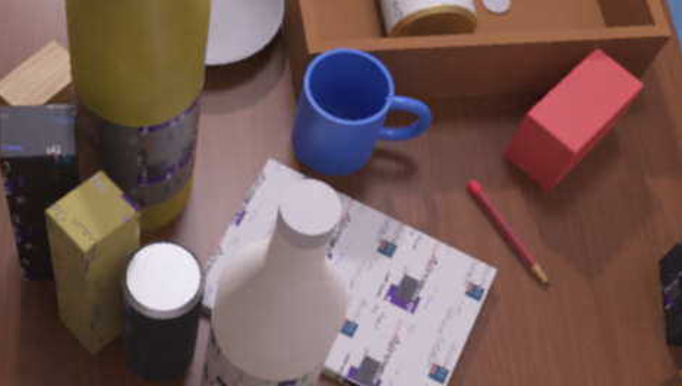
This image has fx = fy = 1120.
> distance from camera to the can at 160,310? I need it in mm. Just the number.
683
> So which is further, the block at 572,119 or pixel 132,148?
block at 572,119
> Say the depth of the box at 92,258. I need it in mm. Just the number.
662
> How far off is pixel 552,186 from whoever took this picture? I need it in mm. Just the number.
920
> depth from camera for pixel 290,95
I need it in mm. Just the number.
932
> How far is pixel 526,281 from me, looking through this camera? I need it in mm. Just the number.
887
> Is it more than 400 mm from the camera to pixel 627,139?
Yes
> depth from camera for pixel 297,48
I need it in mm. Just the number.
906
